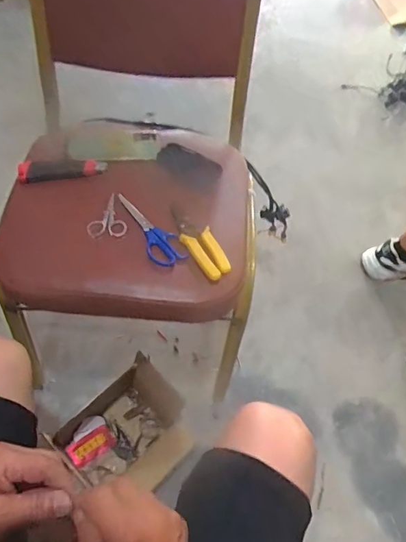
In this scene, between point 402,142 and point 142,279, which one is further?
point 402,142

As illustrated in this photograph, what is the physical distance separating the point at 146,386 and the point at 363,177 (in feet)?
3.46

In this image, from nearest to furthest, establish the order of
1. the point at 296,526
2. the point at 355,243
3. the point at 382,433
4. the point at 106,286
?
the point at 296,526 < the point at 106,286 < the point at 382,433 < the point at 355,243

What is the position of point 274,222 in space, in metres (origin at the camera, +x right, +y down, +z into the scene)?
(0.159, -0.108, 1.026)

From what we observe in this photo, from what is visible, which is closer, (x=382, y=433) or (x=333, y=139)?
(x=382, y=433)

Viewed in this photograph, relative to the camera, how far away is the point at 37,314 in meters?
1.09

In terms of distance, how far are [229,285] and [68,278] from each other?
0.24m

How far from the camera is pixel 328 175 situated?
1.55 metres

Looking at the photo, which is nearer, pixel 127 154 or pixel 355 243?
pixel 127 154

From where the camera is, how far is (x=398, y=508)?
923 millimetres

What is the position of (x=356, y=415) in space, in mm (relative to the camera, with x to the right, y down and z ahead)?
(340, 320, 1023)

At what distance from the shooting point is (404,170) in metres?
1.51

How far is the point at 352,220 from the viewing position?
126.8cm

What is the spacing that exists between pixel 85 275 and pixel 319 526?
695 millimetres

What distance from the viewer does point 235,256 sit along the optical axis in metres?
0.69

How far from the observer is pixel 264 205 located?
3.294ft

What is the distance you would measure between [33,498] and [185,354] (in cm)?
72.1

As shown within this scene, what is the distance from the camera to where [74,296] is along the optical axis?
2.157 feet

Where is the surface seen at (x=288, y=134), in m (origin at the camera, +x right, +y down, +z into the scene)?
(0.291, -0.464, 1.578)

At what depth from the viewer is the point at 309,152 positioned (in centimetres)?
157.4

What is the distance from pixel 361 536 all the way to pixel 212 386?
40.4cm

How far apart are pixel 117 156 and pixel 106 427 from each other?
55.2 centimetres

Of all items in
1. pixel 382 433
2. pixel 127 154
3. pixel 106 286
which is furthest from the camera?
pixel 382 433
